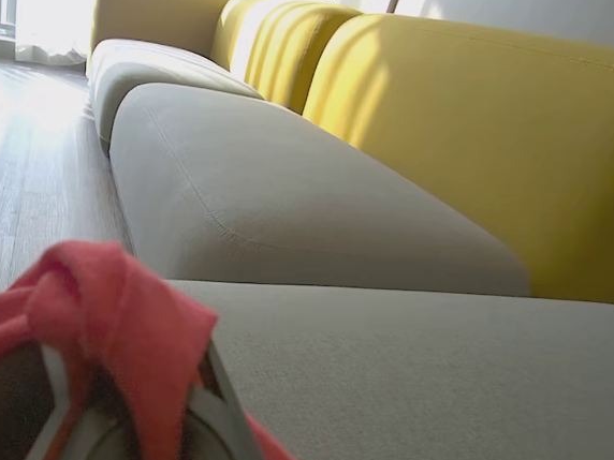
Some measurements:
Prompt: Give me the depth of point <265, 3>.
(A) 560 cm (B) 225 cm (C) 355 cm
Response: (B)

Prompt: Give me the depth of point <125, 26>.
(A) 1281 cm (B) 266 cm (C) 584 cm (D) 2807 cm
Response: (B)

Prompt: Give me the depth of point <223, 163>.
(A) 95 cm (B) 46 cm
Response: (A)

